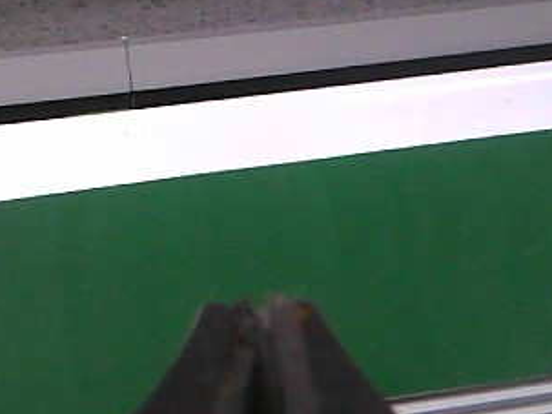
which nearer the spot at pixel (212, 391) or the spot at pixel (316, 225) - The spot at pixel (212, 391)
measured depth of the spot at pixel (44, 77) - 23.3 inches
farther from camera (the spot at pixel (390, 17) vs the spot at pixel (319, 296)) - The spot at pixel (390, 17)
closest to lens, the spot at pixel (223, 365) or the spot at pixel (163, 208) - The spot at pixel (223, 365)
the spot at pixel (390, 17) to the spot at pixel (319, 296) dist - 11.0 inches
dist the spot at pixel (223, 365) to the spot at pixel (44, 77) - 20.7 inches
